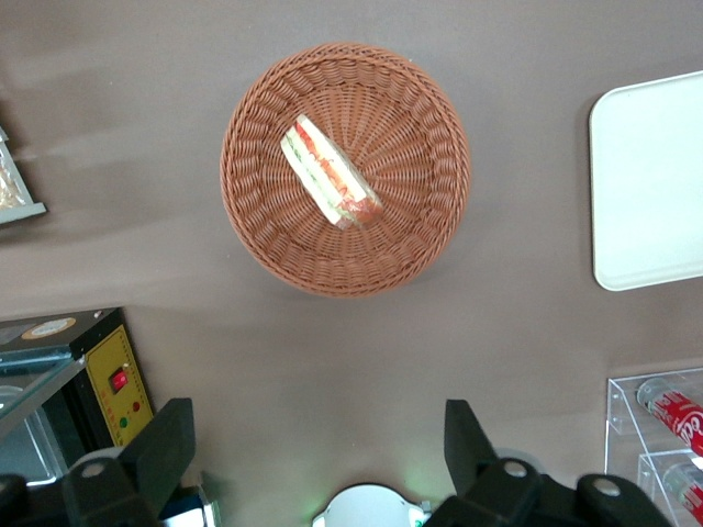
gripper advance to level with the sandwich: 309mm.
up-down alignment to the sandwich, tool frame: Up 102mm.
